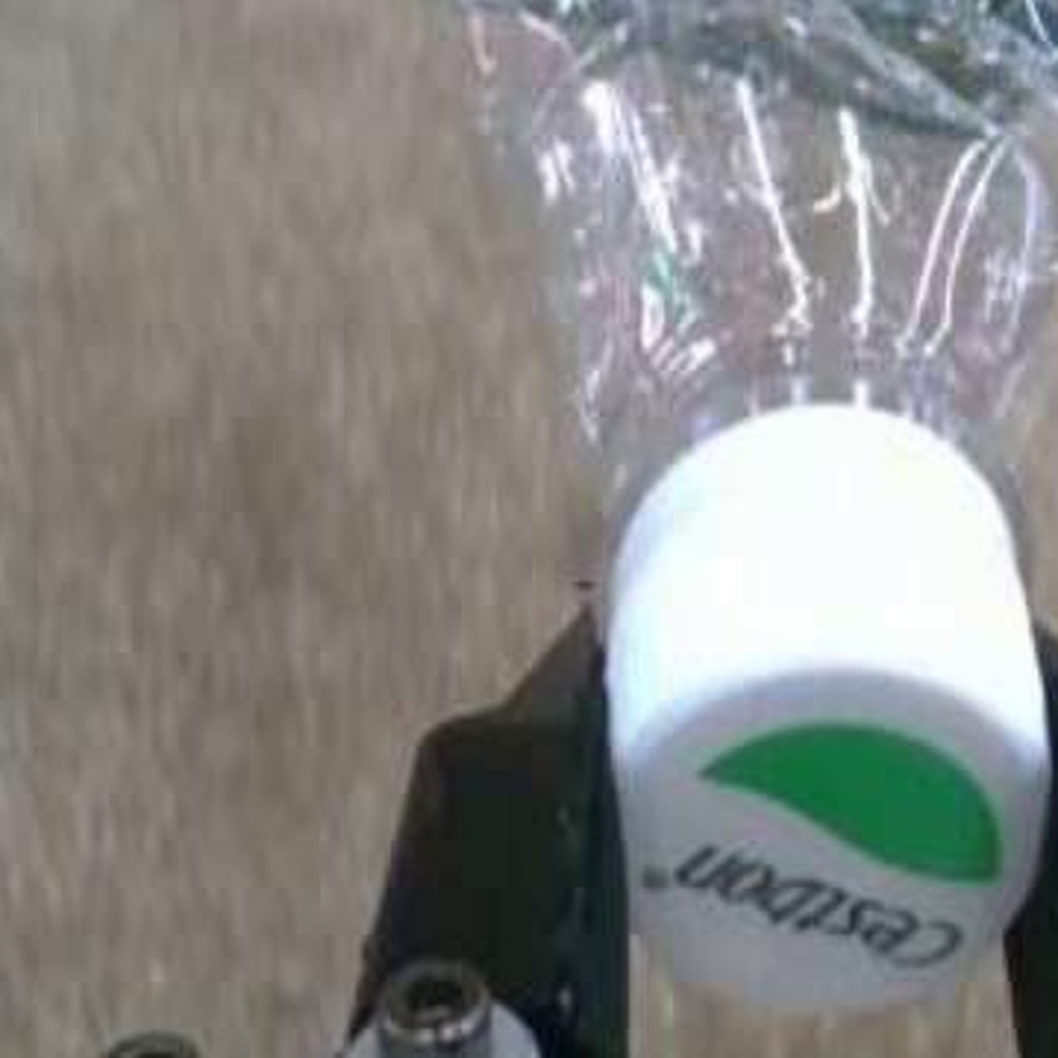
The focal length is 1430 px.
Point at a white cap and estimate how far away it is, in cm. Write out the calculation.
Location: (824, 697)
Opposite edges: (613, 729), (1040, 686)
Size in the image = √((1040 − 613)² + (729 − 686)²) = 429 px
Actual size ≈ 3.1 cm
Depth = focal length × actual size / size in the image = 1430 × 3.1 / 429 = 10.3 cm
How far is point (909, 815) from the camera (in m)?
0.105
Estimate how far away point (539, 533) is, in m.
0.263
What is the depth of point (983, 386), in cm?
11.9
